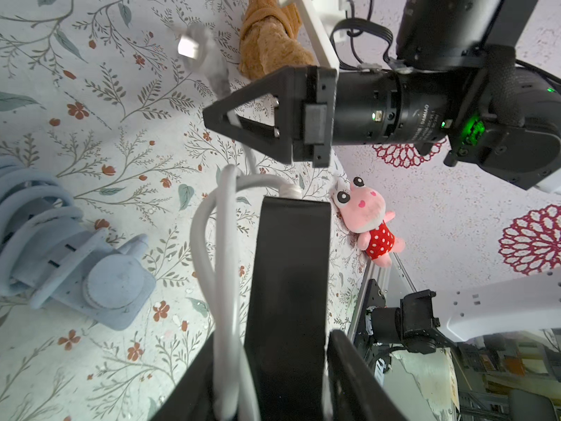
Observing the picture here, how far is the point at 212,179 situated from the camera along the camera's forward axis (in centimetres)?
30.8

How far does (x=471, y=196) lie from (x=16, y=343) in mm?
776

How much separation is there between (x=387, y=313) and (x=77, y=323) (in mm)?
458

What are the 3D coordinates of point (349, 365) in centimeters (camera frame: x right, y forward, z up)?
(2.1, 7.3, -4.5)

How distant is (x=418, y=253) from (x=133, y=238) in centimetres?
73.7

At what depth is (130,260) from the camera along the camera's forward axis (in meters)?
0.178

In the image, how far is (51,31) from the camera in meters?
0.227

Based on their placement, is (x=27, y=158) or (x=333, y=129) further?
(x=27, y=158)

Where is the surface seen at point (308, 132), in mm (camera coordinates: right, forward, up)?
(20, 171, 54)

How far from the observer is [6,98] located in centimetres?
19.2

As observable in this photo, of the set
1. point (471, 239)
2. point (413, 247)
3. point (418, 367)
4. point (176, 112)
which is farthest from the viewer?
point (413, 247)

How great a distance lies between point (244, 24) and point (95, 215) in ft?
1.228

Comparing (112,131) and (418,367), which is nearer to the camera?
(112,131)

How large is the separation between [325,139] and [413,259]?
689mm

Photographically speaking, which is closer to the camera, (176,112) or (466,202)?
(176,112)

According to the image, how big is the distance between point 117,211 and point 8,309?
0.094m

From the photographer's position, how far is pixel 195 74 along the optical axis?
33.8cm

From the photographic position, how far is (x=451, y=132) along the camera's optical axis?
0.191m

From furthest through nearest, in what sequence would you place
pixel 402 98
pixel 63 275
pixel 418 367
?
pixel 418 367
pixel 402 98
pixel 63 275

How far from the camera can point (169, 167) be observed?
0.273 metres

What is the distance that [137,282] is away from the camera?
175mm

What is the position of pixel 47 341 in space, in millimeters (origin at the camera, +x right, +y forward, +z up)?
(-169, 173, -89)

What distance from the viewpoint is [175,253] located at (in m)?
0.252
